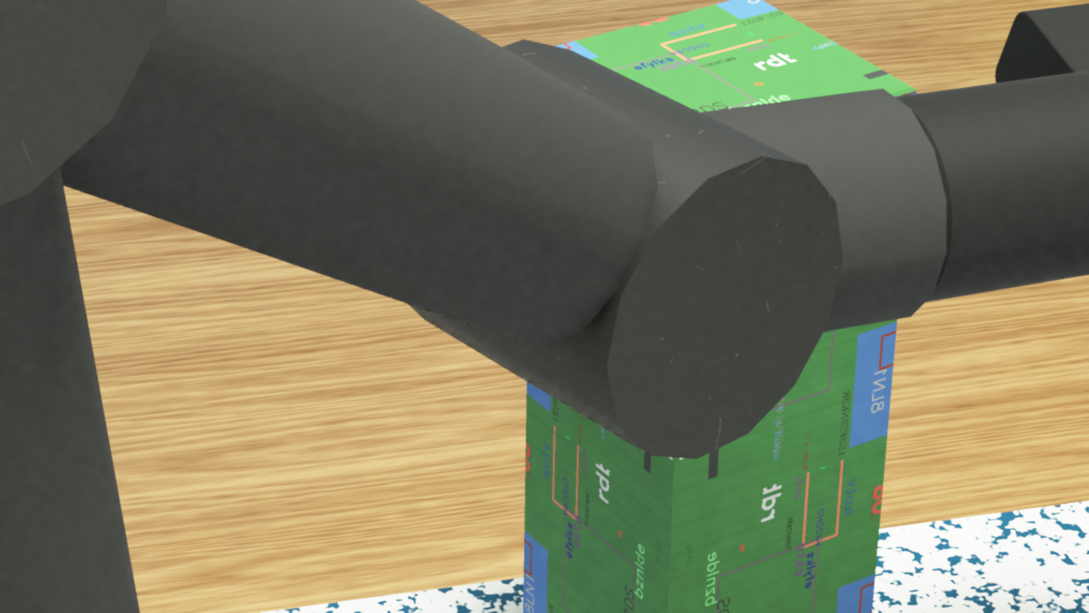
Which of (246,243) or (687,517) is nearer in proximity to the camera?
(246,243)

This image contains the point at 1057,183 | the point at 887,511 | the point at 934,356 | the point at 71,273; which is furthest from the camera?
the point at 934,356

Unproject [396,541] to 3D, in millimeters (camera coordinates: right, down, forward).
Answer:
(-123, 195, 2493)

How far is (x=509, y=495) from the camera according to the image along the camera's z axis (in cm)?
255.6

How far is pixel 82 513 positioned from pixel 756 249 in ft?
0.702

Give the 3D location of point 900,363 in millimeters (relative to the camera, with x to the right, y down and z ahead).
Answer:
(327, 53, 2757)

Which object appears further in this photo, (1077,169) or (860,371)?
(860,371)

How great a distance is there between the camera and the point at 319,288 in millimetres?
2864

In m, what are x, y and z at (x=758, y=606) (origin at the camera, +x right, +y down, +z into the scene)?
(0.057, 0.080, 0.797)

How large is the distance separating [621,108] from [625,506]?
0.575 ft

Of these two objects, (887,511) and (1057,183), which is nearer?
(1057,183)

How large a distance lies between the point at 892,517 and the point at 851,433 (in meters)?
1.767

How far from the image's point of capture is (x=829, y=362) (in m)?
0.772

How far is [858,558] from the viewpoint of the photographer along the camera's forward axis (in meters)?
0.812

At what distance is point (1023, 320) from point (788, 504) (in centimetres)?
208.2

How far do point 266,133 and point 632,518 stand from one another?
32.4cm

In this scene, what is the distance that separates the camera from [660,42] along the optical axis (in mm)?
767

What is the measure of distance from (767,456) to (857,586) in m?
0.063

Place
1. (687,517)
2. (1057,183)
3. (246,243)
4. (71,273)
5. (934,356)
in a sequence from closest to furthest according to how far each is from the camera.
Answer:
(71,273) < (246,243) < (1057,183) < (687,517) < (934,356)

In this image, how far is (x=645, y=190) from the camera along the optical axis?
603 millimetres

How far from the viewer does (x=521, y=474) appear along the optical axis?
258.4 centimetres

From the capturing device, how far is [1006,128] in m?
0.672

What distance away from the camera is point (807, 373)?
0.769 metres
